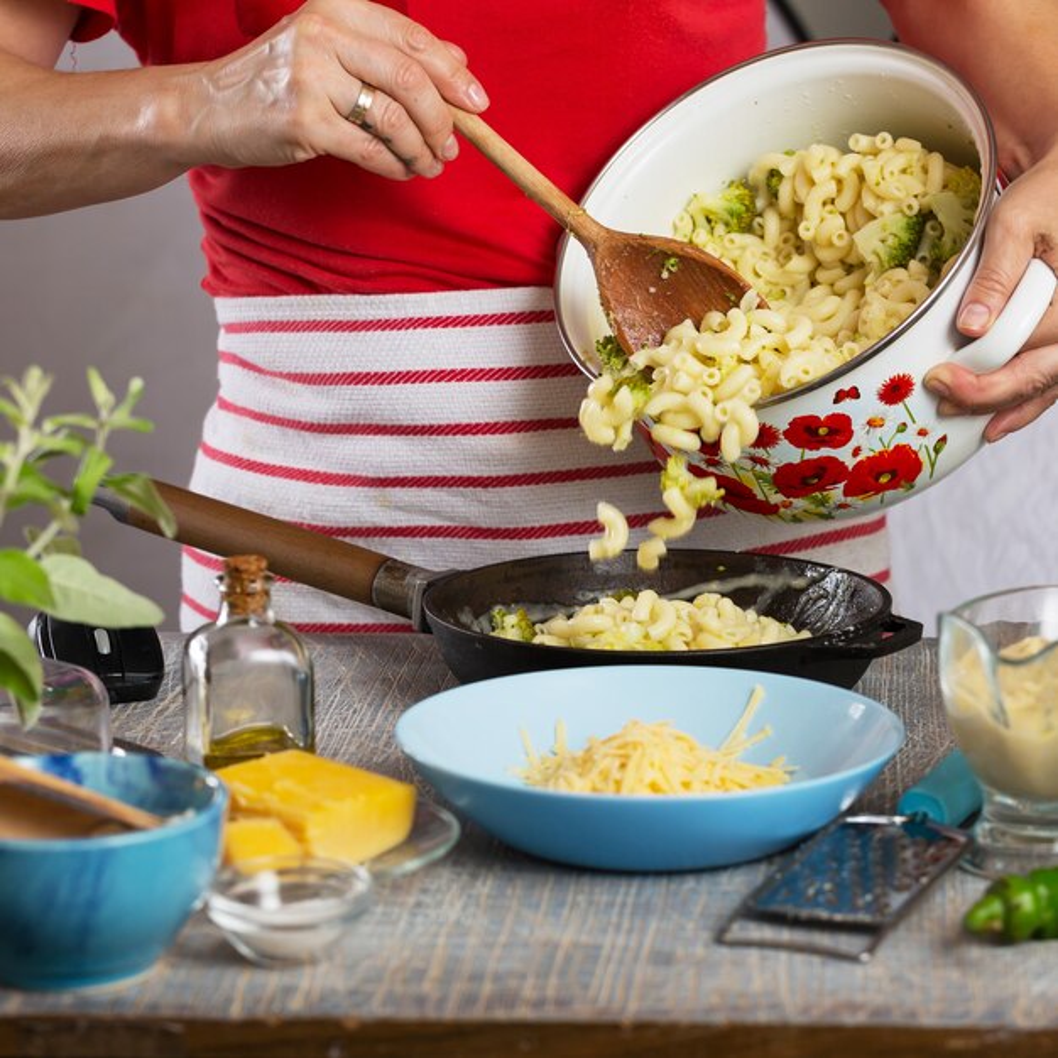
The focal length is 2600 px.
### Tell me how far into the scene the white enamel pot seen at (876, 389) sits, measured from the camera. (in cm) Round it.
~121 centimetres.

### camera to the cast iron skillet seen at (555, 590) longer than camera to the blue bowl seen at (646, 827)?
Yes.

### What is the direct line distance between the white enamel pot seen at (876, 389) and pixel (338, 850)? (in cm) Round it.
~37 centimetres.

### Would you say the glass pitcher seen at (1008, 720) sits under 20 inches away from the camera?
No.

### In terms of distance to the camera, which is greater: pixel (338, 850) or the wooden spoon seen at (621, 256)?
The wooden spoon seen at (621, 256).

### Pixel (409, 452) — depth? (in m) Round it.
~1.44 metres.

